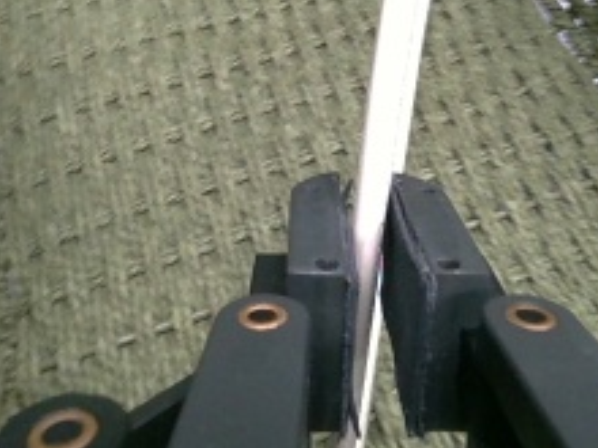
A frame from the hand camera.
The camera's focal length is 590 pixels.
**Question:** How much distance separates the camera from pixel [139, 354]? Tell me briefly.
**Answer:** Looking through the camera, pixel [139, 354] is about 0.196 metres away.

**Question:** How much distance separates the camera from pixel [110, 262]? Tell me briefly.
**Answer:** Looking through the camera, pixel [110, 262] is about 0.208 metres away.

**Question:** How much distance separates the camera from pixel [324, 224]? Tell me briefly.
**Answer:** Looking through the camera, pixel [324, 224] is about 0.090 metres away.

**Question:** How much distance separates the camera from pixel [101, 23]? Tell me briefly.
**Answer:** Looking through the camera, pixel [101, 23] is about 0.251 metres away.

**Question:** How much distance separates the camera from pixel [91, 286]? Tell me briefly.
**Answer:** Looking through the camera, pixel [91, 286] is about 0.204 metres away.

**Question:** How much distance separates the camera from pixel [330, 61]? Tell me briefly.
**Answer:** Looking through the camera, pixel [330, 61] is about 0.248 metres away.

